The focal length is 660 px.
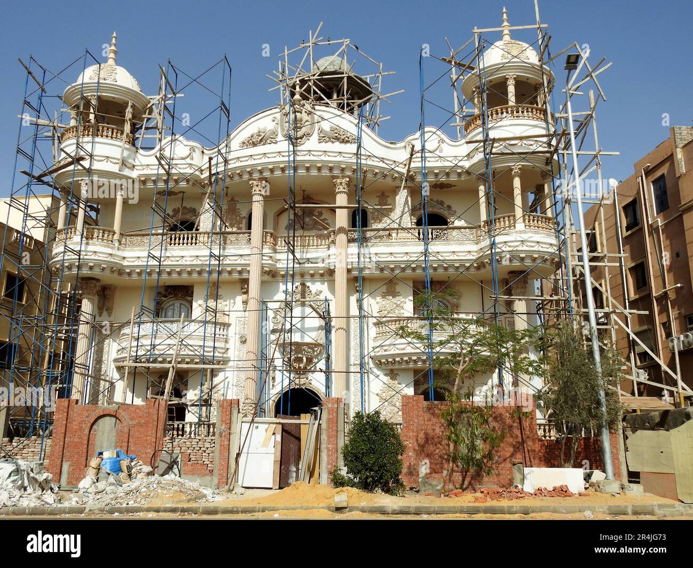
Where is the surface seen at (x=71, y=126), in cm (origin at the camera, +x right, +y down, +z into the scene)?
(-1138, -654, 2717)

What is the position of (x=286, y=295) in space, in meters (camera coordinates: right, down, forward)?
(-2.16, 0.40, 23.62)

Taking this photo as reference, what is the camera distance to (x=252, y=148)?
1020 inches

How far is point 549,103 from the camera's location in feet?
86.2

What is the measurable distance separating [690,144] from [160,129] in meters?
21.7

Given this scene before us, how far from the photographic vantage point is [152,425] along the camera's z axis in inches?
747

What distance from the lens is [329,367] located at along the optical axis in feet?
79.2

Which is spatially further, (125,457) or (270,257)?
(270,257)

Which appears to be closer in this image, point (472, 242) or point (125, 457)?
point (125, 457)

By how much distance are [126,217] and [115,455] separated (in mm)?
13299

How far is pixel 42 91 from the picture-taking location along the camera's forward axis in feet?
86.7

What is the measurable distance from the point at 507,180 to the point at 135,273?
15.1 m

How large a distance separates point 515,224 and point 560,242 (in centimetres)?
167

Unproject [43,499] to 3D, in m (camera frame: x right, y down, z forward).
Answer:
(-7.27, 5.17, 15.73)

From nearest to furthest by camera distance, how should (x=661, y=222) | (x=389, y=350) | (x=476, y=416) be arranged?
(x=476, y=416) < (x=389, y=350) < (x=661, y=222)

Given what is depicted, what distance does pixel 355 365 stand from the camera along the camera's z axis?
24172mm

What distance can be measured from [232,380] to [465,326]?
9.24 meters

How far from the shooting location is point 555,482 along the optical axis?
1580 centimetres

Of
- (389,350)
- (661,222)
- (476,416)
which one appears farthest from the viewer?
(661,222)

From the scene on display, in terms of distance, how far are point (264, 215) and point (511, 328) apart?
36.0 feet

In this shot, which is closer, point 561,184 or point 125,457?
point 125,457

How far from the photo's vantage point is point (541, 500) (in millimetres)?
14734
